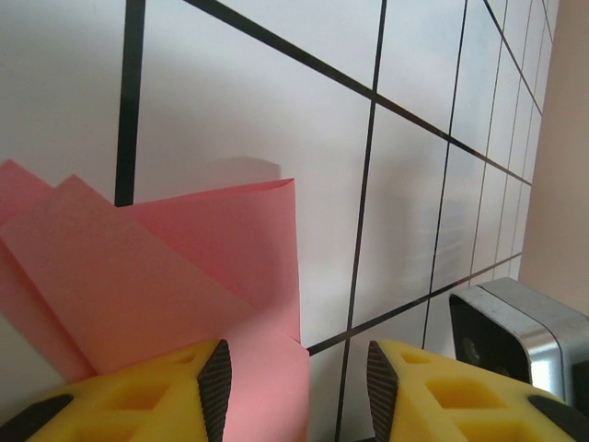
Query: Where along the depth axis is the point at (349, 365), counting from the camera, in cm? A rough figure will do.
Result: about 16 cm
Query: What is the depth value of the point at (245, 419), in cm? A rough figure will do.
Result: about 11 cm
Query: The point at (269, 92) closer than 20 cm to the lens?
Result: yes
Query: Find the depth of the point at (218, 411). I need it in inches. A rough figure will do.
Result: about 3 in
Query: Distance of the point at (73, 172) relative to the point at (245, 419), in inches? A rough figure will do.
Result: about 3 in
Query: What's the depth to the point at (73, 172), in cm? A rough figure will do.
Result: about 7 cm
